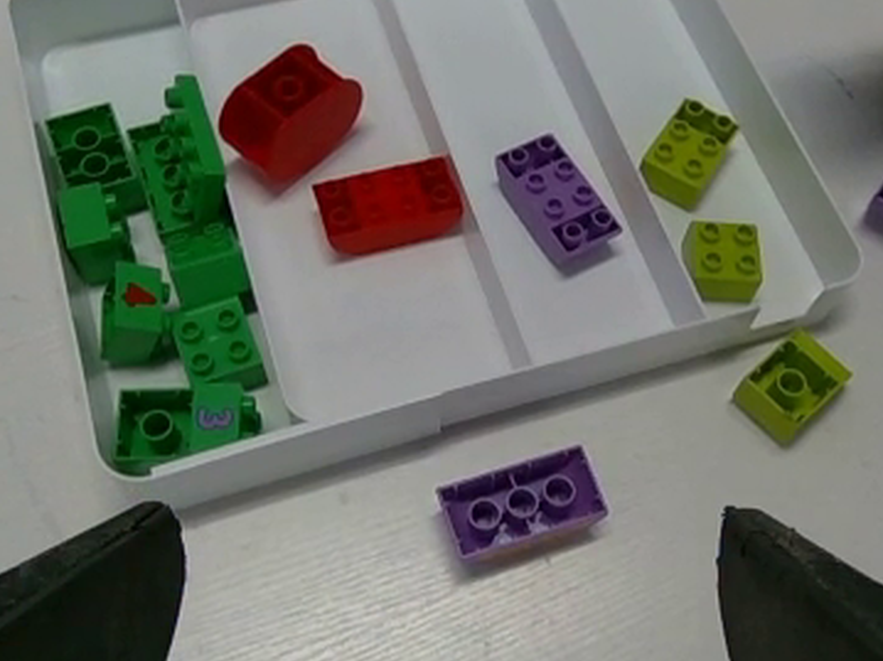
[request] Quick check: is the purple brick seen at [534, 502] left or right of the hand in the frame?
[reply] right
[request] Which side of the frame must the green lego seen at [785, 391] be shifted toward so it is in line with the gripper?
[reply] left
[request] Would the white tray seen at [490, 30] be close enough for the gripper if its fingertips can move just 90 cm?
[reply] yes
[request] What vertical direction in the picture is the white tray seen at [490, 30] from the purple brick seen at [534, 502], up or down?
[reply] up
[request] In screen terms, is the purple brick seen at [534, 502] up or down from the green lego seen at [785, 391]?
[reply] down
